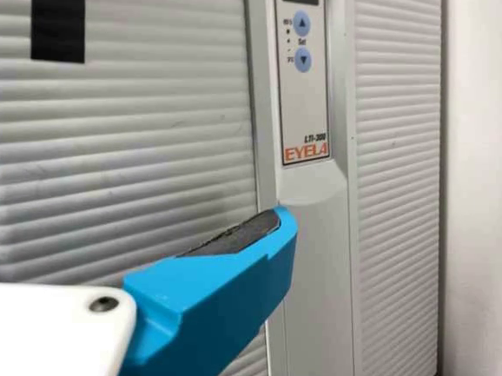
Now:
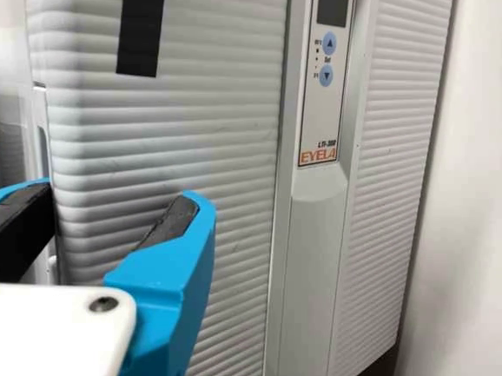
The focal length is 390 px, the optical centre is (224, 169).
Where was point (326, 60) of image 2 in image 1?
[301, 42]
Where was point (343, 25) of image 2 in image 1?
[315, 3]
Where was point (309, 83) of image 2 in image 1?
[283, 69]
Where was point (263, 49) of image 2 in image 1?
[220, 30]
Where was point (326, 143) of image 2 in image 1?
[315, 137]
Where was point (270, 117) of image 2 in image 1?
[239, 108]
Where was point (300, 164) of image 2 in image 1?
[284, 162]
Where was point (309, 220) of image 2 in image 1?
[305, 228]
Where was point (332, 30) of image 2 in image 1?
[302, 9]
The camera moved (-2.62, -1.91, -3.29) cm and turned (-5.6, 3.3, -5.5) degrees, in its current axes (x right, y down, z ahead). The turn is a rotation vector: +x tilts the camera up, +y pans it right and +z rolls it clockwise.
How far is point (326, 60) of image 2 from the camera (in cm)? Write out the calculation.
In image 1: (301, 42)
Lens distortion: small
Without the rotation = (301, 42) rotated by (5.6, -3.3, 5.5) degrees = (294, 7)
Shift in y = 7 − 60 = -53 px
Pixels from centre = 7 − 169 = -162 px
Depth = (focal length × move down − pixels from centre × move ahead) ÷ shift = (390 × (-1.91) − (-162) × (-3.29)) ÷ (-53) = (-744.9 − 532.98) ÷ (-53) = -1277.88 ÷ (-53) = 24.1 cm
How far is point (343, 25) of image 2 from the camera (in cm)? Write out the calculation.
In image 1: (315, 3)
Lens distortion: small
Without the rotation = (315, 3) rotated by (5.6, -3.3, 5.5) degrees = (313, -33)
Shift in y = -33 − 25 = -58 px
Pixels from centre = -33 − 169 = -202 px
Depth = (focal length × move down − pixels from centre × move ahead) ÷ shift = (390 × (-1.91) − (-202) × (-3.29)) ÷ (-58) = (-744.9 − 664.58) ÷ (-58) = -1409.48 ÷ (-58) = 24.3 cm
